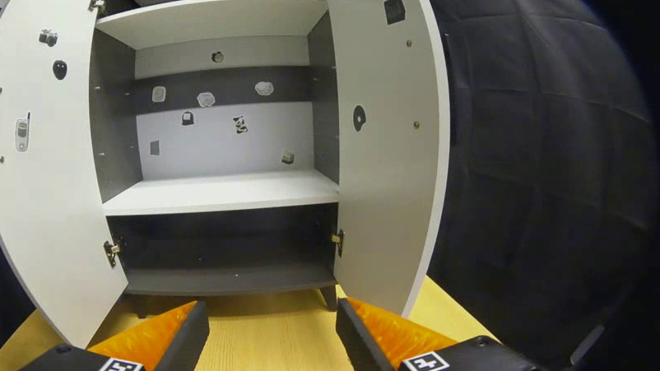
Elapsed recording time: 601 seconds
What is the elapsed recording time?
The elapsed recording time is 601 seconds.
Out of the spot at pixel (61, 265) and the spot at pixel (127, 292), which one is the farther away?
spot at pixel (127, 292)
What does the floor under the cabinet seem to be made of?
The floor seems to be made of wood or a wood-look material.
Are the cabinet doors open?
Yes, the cabinet doors are open.
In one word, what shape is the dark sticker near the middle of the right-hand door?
Oval
How far into the scene is the spot at pixel (443, 332), counting from the camera? Give it in centimetres. Number only.
48.7
Distance of the shoe cabinet at (225, 188) from the lens? Give it in centimetres. Number only.
50.7
